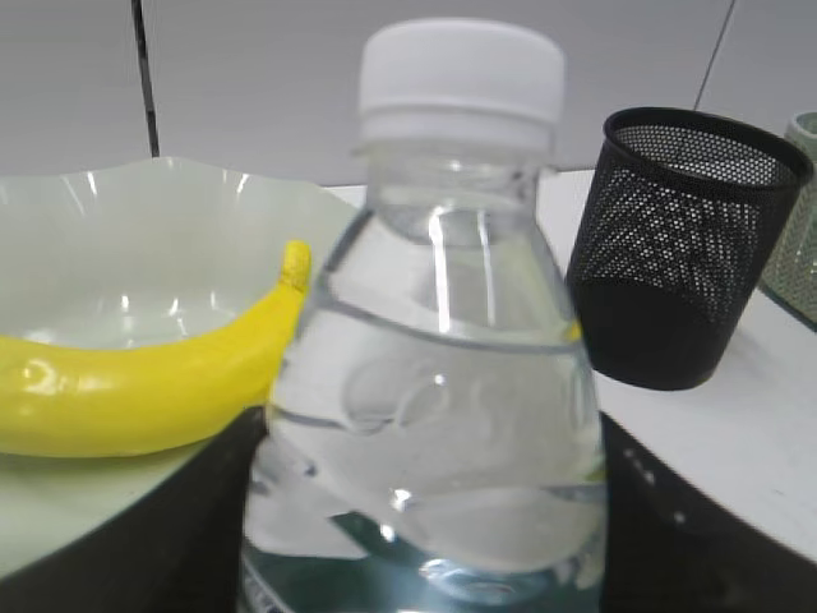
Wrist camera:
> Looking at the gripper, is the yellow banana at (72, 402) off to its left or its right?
left
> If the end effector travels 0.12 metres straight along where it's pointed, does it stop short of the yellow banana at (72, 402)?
no
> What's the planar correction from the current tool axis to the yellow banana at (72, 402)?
left 0.107 metres and down 0.032 metres
